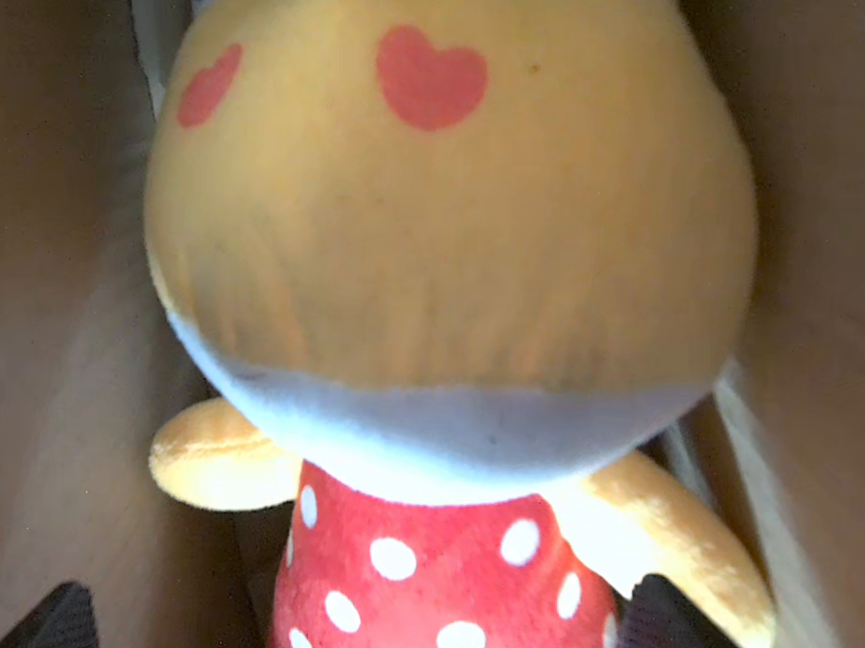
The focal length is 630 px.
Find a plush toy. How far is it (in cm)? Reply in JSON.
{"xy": [451, 190], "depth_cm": 8.6}
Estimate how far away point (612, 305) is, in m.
0.086
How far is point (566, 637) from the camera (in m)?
0.117
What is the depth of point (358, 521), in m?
0.120
